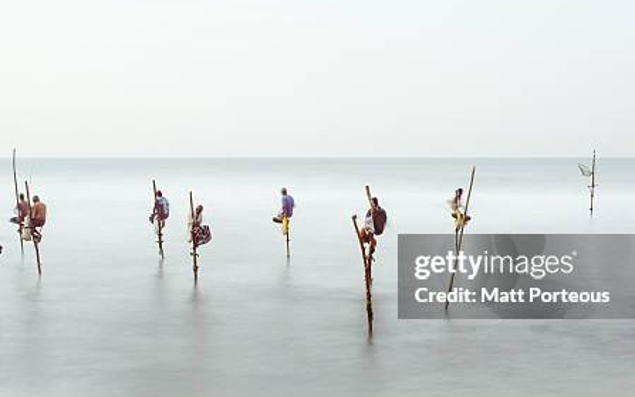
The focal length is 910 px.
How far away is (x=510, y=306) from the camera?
2560cm

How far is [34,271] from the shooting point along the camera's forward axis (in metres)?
34.2

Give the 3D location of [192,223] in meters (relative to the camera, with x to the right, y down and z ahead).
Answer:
(-4.18, 0.83, 30.34)

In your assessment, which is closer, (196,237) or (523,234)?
(196,237)

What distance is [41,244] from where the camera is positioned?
4507 cm

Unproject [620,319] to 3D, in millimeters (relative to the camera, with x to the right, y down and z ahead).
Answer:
(7898, 3168, 23669)

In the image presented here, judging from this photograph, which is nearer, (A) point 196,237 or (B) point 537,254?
(A) point 196,237

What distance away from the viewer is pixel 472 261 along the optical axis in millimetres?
37057

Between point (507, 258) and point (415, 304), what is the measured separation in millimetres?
13194

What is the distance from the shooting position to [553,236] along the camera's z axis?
1975 inches

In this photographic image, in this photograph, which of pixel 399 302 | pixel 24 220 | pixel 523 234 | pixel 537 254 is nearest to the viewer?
pixel 399 302

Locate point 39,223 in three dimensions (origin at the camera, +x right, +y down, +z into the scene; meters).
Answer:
(-9.88, 0.88, 32.16)

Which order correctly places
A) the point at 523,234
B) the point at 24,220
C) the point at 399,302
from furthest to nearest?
the point at 523,234 > the point at 24,220 > the point at 399,302

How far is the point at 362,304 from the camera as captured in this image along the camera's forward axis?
1051 inches

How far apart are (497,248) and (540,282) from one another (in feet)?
45.4

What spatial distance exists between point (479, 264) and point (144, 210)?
42717 mm

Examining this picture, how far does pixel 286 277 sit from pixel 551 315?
11447mm

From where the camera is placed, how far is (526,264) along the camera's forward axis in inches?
1443

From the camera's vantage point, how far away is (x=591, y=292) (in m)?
28.3

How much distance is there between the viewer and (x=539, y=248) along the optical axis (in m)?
44.3

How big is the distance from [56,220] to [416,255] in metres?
32.1

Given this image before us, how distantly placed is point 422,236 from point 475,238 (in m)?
3.65
